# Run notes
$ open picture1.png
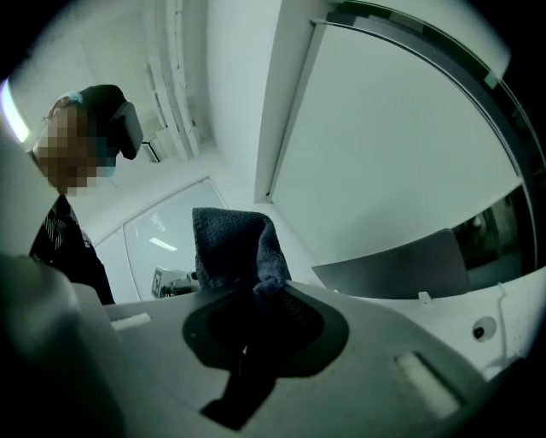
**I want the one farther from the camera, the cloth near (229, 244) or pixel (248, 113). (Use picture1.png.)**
pixel (248, 113)

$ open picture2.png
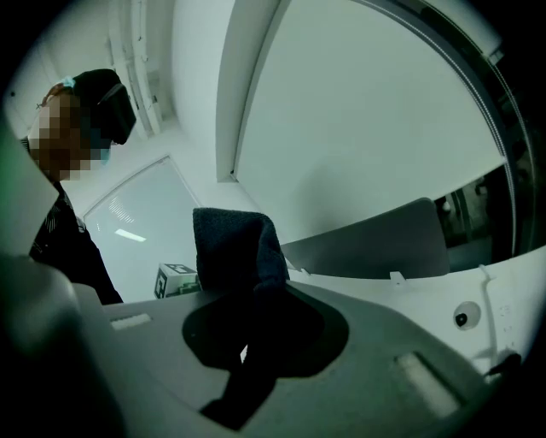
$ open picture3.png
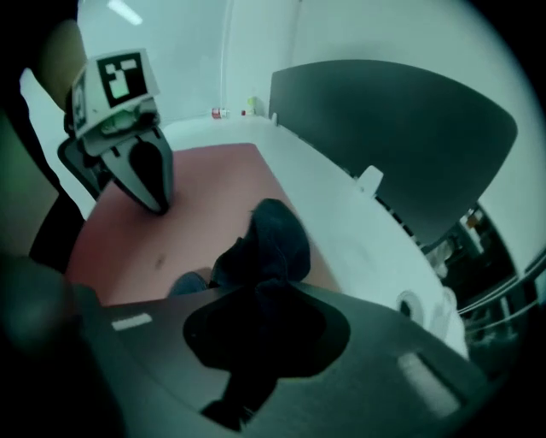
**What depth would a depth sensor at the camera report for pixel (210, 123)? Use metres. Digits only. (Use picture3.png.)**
0.524

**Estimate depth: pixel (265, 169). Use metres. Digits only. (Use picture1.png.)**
0.916

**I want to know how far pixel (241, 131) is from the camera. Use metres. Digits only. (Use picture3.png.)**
0.413

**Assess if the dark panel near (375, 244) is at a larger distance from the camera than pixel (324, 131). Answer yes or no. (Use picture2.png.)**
no

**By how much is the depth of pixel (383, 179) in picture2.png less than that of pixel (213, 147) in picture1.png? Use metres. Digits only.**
1.188

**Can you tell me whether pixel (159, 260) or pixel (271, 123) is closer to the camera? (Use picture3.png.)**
pixel (159, 260)

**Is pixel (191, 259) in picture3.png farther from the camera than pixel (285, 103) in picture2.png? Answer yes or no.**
no

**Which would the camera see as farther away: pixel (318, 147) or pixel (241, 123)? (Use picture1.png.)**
pixel (241, 123)

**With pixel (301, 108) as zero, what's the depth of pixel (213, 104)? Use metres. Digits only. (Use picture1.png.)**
0.417

